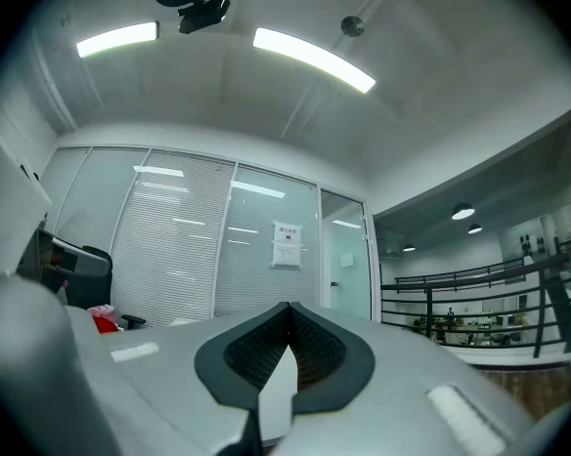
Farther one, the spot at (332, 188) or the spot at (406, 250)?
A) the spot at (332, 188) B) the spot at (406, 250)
B
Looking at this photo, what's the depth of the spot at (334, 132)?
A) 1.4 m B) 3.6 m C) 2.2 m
C
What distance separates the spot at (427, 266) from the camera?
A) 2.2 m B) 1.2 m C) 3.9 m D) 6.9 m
C
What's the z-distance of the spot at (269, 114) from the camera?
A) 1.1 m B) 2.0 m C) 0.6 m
B
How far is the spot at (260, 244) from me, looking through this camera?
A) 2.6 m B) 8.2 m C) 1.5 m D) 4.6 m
C
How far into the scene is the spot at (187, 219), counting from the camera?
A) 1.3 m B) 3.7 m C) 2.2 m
A
